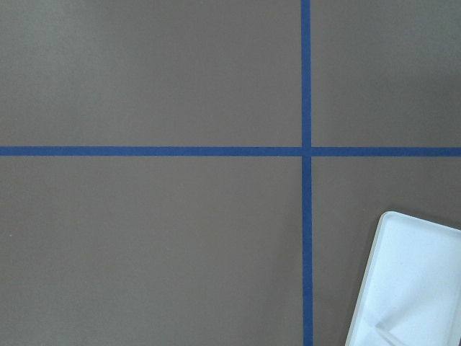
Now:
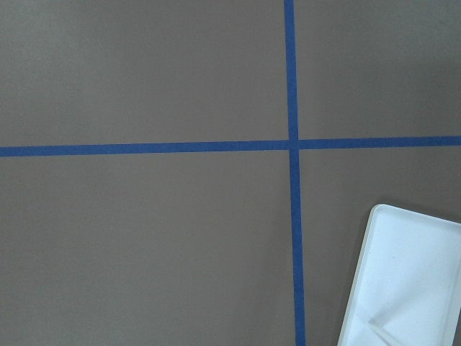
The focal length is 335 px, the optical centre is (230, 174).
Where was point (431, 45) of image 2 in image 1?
[442, 58]
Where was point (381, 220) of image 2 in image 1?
[390, 226]
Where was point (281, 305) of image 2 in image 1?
[290, 307]
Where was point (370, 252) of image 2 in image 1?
[378, 258]
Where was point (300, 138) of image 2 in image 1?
[312, 146]
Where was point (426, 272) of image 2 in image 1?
[432, 278]
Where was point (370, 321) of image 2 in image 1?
[377, 325]
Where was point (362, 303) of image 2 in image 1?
[370, 307]
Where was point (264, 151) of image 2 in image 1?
[278, 157]
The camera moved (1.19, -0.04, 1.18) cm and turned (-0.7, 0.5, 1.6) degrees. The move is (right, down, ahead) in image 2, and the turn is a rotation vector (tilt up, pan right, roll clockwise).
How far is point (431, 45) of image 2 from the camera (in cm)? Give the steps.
In image 1: (442, 58)
Lens distortion: small
Corrected for the turn = (442, 58) rotated by (0.7, -0.5, -1.6) degrees = (435, 48)
Shift in x = 435 − 431 = 4 px, too small to triangulate
Depth by eye ≈ 34.5 cm
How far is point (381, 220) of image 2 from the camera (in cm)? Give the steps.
In image 1: (390, 226)
Lens distortion: small
Corrected for the turn = (390, 226) rotated by (0.7, -0.5, -1.6) degrees = (387, 217)
Shift in x = 387 − 381 = 6 px, too small to triangulate
Depth by eye ≈ 33.3 cm
